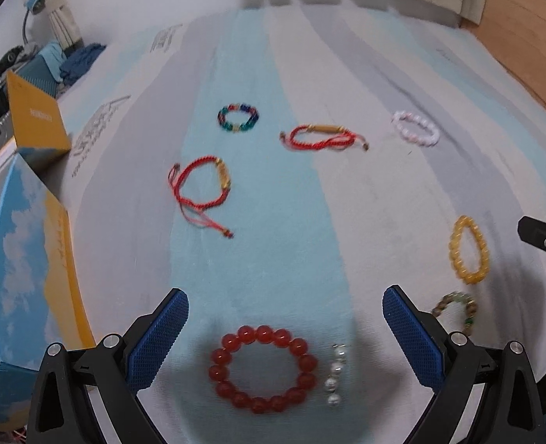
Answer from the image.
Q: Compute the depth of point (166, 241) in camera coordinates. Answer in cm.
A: 20.1 cm
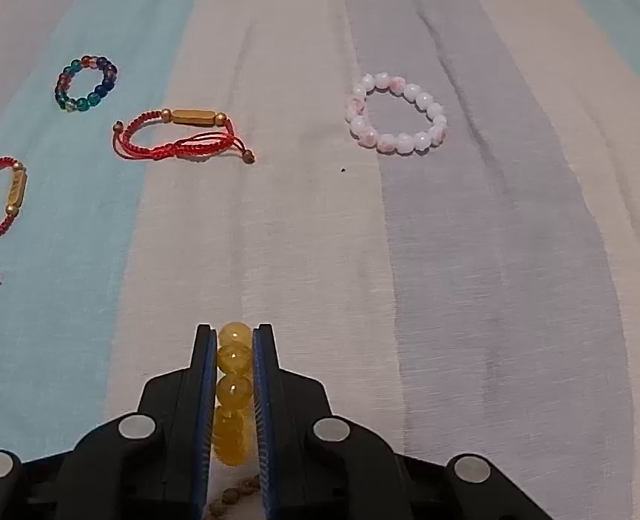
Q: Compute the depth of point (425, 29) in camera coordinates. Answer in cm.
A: 35.2 cm
